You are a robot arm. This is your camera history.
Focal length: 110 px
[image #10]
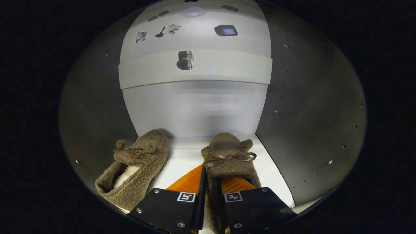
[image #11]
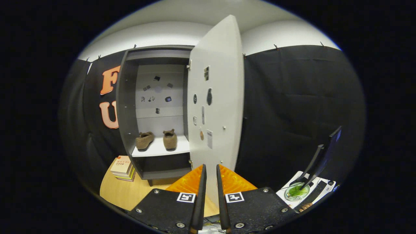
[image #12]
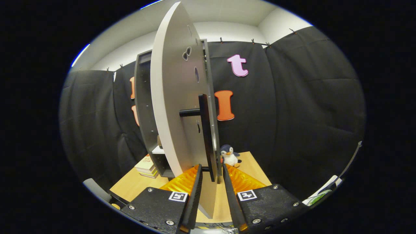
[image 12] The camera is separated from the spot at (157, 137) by 51.6cm.
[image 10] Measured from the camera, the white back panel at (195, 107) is 23.7cm away.
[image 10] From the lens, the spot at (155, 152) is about 16.4cm away.
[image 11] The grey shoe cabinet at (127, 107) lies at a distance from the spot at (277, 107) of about 115.3cm.
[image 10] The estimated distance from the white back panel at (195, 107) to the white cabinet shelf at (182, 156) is 13.4cm.
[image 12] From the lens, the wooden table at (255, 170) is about 57.7cm away.
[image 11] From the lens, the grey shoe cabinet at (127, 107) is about 48.2cm away.
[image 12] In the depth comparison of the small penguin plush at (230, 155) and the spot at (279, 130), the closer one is the small penguin plush at (230, 155).
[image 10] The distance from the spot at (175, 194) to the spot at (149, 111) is 22.6cm.
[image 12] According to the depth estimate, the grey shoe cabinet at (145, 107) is 50.4cm from the camera.
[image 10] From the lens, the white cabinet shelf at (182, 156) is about 23.0cm away.
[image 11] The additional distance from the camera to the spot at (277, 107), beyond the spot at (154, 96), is 14.3cm.
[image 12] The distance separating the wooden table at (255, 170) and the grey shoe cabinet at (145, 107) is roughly 79.7cm.
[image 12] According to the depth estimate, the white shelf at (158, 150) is 50.4cm from the camera.
